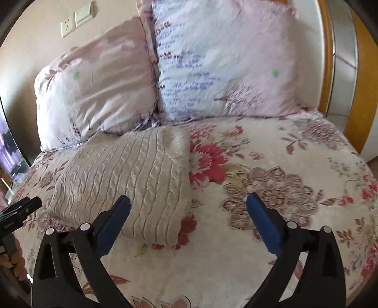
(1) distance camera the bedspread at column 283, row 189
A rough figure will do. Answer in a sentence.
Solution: The depth is 19 centimetres.
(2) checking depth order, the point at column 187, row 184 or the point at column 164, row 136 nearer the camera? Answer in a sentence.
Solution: The point at column 187, row 184 is closest.
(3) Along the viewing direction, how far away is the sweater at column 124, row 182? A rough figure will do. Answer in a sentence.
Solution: The depth is 18 centimetres.
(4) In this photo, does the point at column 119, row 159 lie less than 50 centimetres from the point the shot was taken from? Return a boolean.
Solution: true
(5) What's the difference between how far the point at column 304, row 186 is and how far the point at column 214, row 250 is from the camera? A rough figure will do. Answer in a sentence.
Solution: That's about 4 centimetres.
